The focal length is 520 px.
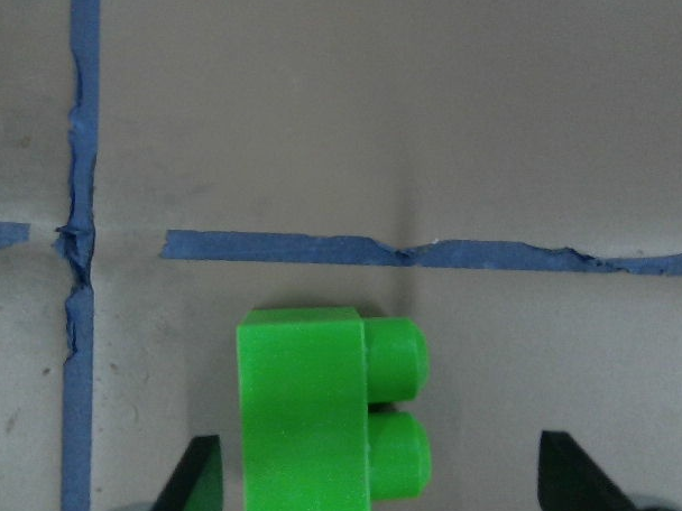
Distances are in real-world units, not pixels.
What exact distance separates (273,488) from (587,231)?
0.139 meters

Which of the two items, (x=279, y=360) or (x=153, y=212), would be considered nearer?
(x=279, y=360)

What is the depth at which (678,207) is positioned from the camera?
189 mm

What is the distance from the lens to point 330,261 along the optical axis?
0.606ft

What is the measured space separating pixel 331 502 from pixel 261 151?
0.116 m

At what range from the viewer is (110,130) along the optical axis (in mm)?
180

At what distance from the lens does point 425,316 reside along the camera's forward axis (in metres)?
0.187

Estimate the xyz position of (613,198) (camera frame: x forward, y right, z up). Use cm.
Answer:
(18.8, 9.9, 2.1)

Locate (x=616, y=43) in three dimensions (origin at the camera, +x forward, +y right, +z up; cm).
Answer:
(18.6, 10.0, 7.7)

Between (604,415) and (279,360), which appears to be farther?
(604,415)

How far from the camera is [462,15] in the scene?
0.602 ft

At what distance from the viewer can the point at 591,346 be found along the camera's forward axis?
7.47 inches

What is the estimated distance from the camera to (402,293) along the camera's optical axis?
186mm

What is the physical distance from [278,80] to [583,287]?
0.133 meters

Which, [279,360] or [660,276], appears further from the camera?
[660,276]

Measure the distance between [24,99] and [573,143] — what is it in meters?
0.194

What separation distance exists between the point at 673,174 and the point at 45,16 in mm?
230

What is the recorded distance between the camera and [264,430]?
0.152 meters

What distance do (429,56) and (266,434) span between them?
5.43 inches

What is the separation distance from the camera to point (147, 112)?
18.1cm

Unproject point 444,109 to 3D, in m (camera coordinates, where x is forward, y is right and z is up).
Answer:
(0.185, 0.037, 0.052)
